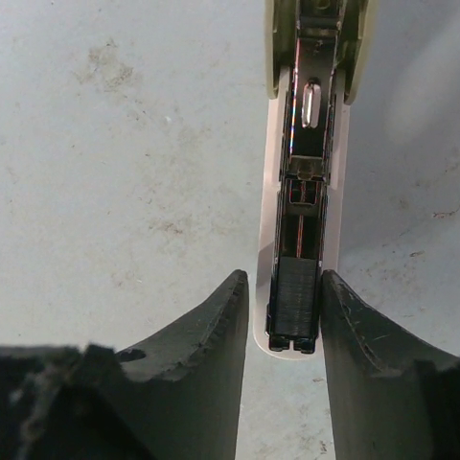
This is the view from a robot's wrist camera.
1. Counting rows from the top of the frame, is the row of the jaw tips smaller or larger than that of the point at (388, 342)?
smaller
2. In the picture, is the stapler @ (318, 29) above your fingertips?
yes
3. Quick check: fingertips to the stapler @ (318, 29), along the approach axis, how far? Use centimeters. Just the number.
4.3
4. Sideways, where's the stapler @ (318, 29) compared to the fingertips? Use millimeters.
11 right
